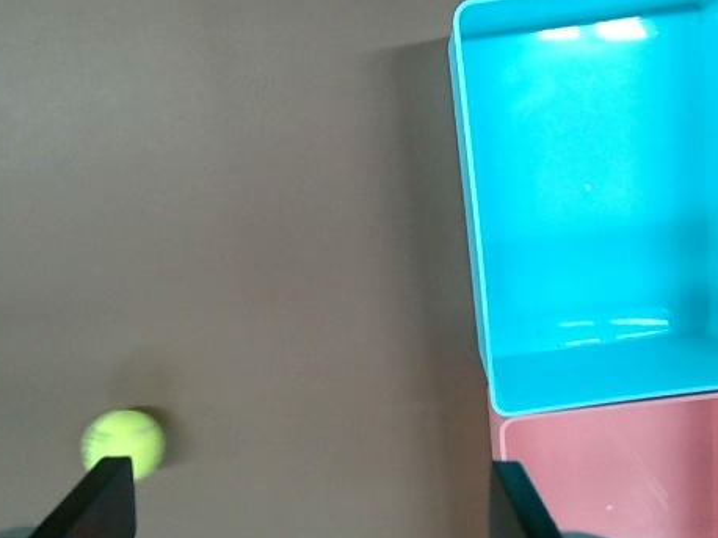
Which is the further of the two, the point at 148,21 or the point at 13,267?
the point at 13,267

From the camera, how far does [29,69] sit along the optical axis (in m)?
0.52

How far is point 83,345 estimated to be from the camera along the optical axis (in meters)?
0.57

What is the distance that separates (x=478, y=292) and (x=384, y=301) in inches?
4.45

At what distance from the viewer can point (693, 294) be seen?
55.8cm

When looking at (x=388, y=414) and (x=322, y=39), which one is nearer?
(x=322, y=39)

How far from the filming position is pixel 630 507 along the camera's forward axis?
1.949 ft

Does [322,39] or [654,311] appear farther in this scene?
[654,311]

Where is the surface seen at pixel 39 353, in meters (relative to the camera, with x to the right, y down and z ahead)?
(-0.303, 0.080, 0.574)

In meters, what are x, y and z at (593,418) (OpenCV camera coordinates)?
(0.220, 0.140, 0.573)

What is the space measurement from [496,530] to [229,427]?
1.587 ft

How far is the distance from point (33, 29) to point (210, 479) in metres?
0.44

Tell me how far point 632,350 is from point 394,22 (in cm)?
35.8

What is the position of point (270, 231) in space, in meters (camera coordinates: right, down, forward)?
(-0.080, -0.034, 0.547)

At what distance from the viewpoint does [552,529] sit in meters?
0.12

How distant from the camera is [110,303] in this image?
56.2 centimetres

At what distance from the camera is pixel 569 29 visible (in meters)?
0.51

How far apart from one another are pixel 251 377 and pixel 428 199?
23.5cm

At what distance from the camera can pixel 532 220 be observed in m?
0.54

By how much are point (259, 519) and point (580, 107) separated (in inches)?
19.56

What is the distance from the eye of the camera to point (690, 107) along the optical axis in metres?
0.52
